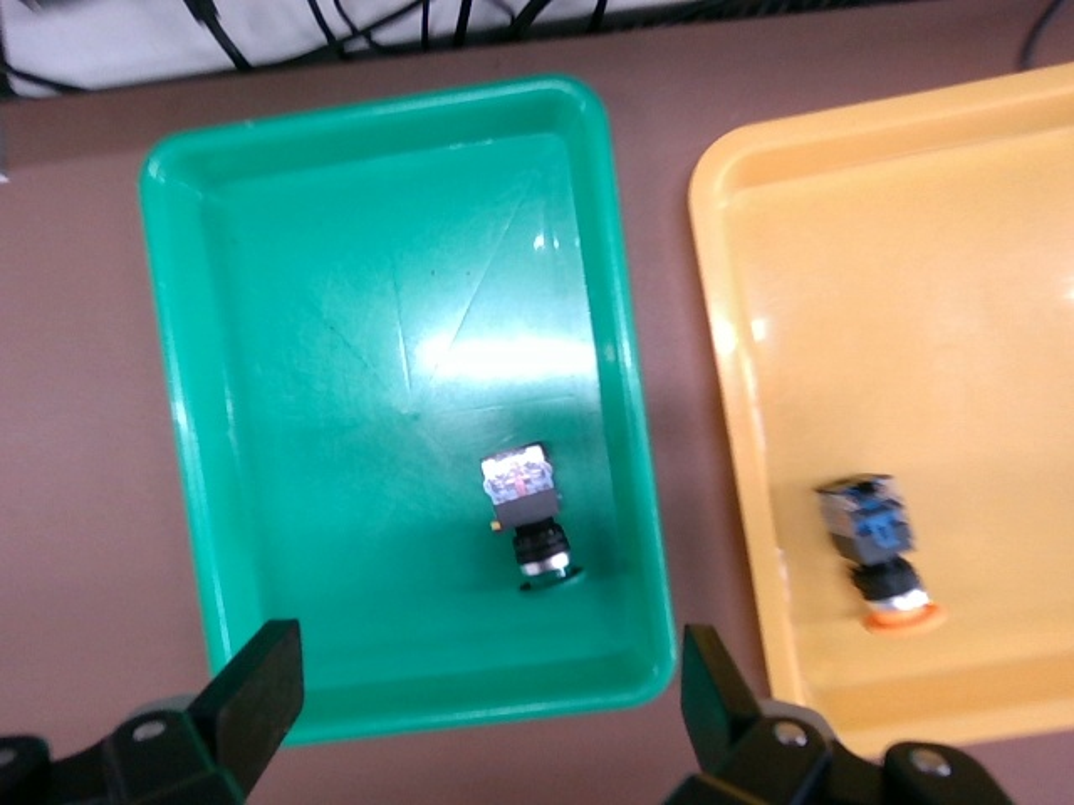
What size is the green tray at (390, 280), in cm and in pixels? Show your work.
Physical size: about 33.4 cm
Opposite edges: (366, 104), (455, 725)
Size in pixels = sqrt((455 - 366)^2 + (725 - 104)^2) = 627 px
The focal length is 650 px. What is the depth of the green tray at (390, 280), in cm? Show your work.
Distance from the camera = focal length * physical size / size in pixels = 650 * 33.4 / 627 = 34.6 cm
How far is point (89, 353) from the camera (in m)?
0.373
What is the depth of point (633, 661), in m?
0.356
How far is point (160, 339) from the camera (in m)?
0.349
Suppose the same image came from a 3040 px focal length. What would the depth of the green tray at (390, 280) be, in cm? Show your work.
Distance from the camera = focal length * physical size / size in pixels = 3040 * 33.4 / 627 = 161.9 cm
